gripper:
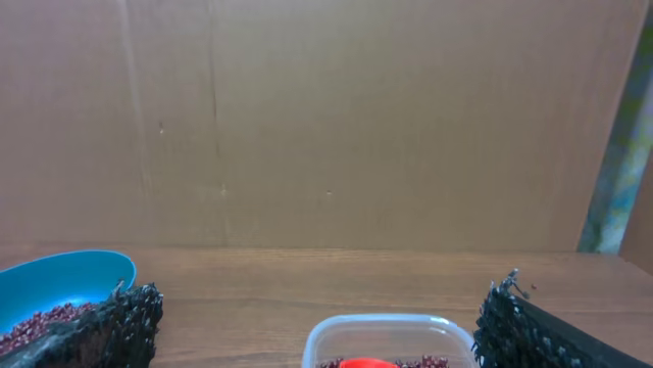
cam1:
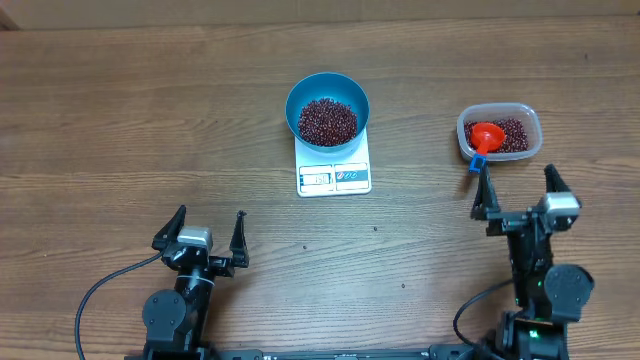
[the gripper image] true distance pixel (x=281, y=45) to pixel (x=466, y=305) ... 47.9 cm
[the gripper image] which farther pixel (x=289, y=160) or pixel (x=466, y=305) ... Pixel (x=289, y=160)
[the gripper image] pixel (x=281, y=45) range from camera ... 52.2 cm
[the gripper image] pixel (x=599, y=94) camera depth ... 53.3 cm
